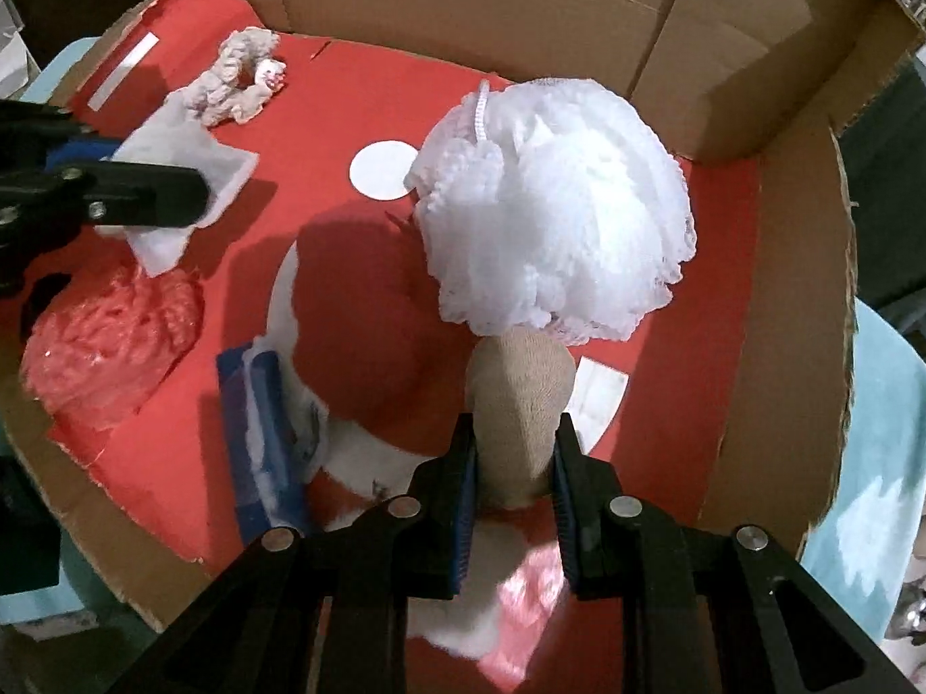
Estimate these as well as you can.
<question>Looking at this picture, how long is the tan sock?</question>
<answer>about 0.05 meters</answer>
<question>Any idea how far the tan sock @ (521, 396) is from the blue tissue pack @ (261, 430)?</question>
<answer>about 0.08 meters</answer>
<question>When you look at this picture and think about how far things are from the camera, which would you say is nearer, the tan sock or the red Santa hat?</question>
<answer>the tan sock</answer>
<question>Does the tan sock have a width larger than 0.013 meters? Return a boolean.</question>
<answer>true</answer>
